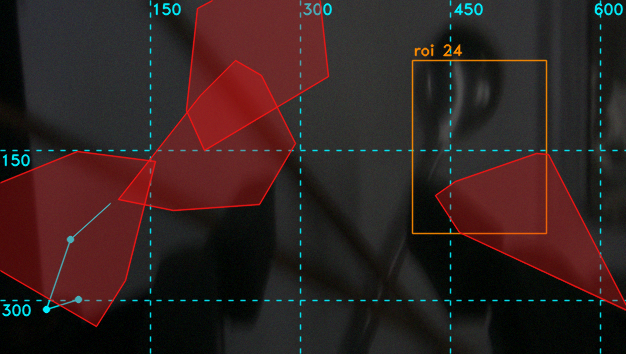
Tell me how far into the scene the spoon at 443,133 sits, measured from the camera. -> 14.2 centimeters.
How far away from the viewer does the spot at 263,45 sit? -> 12.9 centimeters.
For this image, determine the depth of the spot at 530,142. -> 14.8 centimeters.
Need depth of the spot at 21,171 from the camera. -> 12.1 centimeters.
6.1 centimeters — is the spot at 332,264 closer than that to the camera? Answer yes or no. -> No.
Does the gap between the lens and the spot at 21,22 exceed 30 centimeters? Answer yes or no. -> No.
